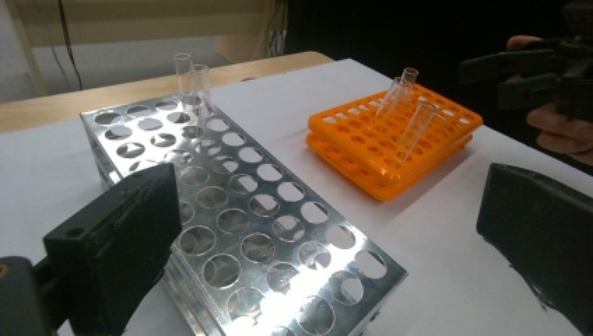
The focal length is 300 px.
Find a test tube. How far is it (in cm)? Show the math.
Position in the image: (425, 112)
Opposite edges: (398, 160), (430, 103)
Span in pixels = sqrt((430 - 398)^2 + (160 - 103)^2) = 65 px
Actual span: about 6.2 cm
Depth = focal length * actual span / span in pixels = 300 * 6.2 / 65 = 28.6 cm
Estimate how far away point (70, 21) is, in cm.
121.6
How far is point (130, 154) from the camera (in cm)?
21.0
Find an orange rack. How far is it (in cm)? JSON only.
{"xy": [357, 150], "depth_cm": 31.1}
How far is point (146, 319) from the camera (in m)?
0.200
